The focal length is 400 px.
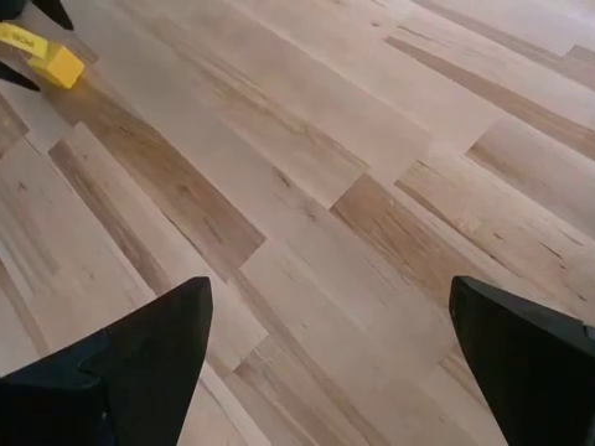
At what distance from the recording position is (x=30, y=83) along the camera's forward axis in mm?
365

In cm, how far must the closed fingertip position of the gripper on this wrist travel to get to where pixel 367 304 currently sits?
15.6

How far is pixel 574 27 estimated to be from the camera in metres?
0.286

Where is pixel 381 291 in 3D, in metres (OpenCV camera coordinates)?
(0.054, 0.044, 0.258)

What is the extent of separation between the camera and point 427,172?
27.8cm

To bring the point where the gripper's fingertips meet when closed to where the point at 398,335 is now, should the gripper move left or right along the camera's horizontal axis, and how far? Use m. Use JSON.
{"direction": "right", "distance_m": 0.051}

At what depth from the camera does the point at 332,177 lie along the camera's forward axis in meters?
0.295

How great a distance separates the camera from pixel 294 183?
0.301 meters

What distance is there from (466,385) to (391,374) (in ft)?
0.139

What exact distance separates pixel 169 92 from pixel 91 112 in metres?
0.084

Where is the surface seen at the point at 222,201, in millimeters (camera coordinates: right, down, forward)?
(-58, -17, 312)

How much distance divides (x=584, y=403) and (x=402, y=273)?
0.197 metres

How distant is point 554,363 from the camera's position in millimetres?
69

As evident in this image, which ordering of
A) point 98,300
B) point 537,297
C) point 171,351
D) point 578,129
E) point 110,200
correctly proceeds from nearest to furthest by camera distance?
point 171,351, point 537,297, point 578,129, point 98,300, point 110,200

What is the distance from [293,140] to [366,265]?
4.52 inches

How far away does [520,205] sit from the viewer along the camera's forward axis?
0.834 feet

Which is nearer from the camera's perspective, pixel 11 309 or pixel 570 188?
pixel 570 188

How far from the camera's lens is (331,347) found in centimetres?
25.4

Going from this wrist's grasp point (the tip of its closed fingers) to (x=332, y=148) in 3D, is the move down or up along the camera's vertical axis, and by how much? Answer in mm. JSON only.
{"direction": "up", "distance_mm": 75}

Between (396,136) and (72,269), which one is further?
(72,269)

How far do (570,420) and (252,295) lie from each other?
0.745ft

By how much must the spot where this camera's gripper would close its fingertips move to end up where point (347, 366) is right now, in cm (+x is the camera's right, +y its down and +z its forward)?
(2.0, 7.0, 13.9)

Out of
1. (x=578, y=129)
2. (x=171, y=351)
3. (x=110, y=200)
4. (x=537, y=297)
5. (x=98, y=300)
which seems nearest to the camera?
(x=171, y=351)

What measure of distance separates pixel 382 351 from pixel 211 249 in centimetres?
14.0

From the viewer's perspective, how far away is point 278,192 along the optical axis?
302mm

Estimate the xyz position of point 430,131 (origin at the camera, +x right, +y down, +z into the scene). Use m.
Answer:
(0.095, -0.065, 0.287)

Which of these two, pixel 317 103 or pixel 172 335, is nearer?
pixel 172 335
